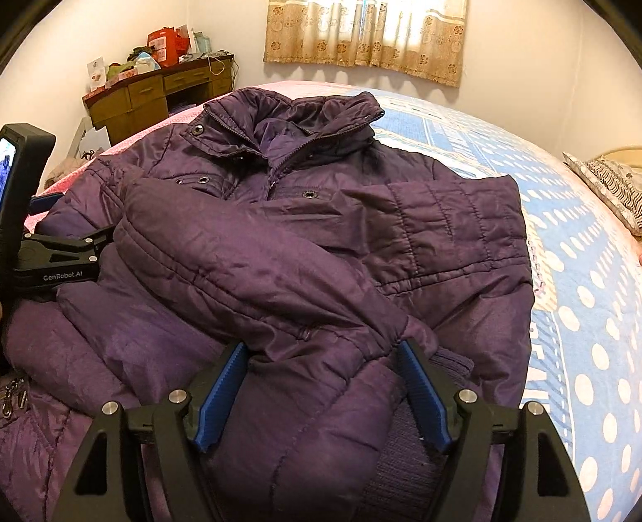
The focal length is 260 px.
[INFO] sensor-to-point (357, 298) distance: 0.109 metres
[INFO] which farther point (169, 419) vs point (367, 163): point (367, 163)
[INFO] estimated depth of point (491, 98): 1.223 metres
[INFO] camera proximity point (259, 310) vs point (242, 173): point (259, 310)
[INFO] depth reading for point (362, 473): 0.068 metres
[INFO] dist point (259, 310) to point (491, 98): 2.034 metres
